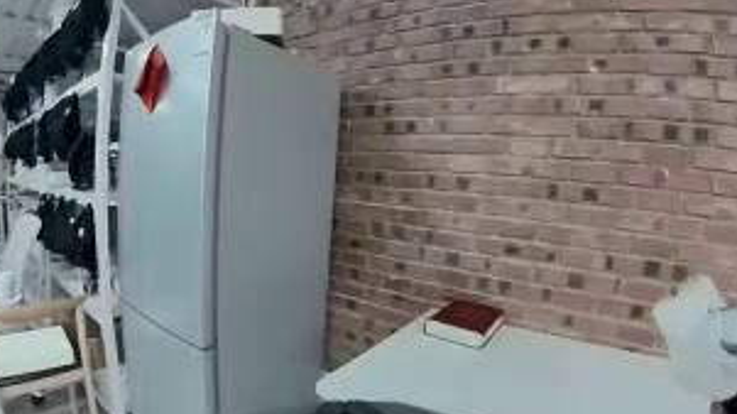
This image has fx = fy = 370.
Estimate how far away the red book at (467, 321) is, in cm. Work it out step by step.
Real span ~ 16.2 cm
Edge pixels: (437, 313), (496, 330)
Span in pixels = sqrt((496 - 437)**2 + (330 - 313)**2) = 61 px
Distance = focal length * real span / span in pixels = 370 * 16.2 / 61 = 98.3 cm
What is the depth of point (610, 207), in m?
0.85
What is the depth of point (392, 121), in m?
1.21
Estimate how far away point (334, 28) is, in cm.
133.0
